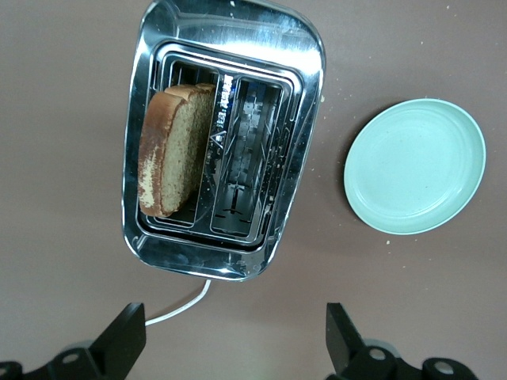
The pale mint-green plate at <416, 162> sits 15 in from the gripper's fingertips.
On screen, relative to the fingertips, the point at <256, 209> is higher.
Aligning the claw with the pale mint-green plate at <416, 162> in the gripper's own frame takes 10 in to the right and 3 in up.
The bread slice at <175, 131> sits 5 in from the gripper's fingertips.
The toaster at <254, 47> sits 7 in from the gripper's fingertips.
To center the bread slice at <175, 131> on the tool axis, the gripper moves 2 in to the left and 4 in up.
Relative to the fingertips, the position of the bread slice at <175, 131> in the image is higher.
